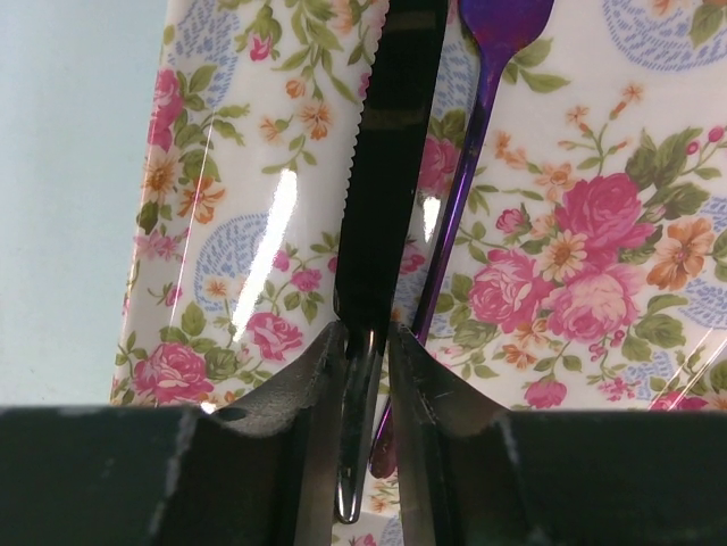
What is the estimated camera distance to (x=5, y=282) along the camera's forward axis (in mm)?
142

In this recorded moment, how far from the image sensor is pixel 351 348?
14.9 centimetres

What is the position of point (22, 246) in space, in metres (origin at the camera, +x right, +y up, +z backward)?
(-0.108, 0.009, -0.136)

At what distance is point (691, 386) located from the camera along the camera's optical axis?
0.166 m

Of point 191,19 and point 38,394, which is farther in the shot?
point 38,394

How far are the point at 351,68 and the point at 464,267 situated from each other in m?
0.068

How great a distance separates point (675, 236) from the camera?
14.0 centimetres

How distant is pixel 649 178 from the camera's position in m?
0.132

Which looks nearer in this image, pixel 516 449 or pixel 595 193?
pixel 516 449

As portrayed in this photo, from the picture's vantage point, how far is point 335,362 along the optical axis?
111 mm

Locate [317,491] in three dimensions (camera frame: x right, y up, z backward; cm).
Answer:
(-0.9, -3.8, -7.7)

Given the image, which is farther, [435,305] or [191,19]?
[435,305]

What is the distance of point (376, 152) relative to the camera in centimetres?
12.4

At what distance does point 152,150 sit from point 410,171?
0.222 feet

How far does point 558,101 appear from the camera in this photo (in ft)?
0.399

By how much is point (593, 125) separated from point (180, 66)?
11.1 cm

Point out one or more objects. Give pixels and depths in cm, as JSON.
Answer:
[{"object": "floral mat", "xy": [591, 239], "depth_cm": 13.9}, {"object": "slim purple utensil", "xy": [466, 167], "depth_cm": 12.7}]

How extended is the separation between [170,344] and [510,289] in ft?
0.381
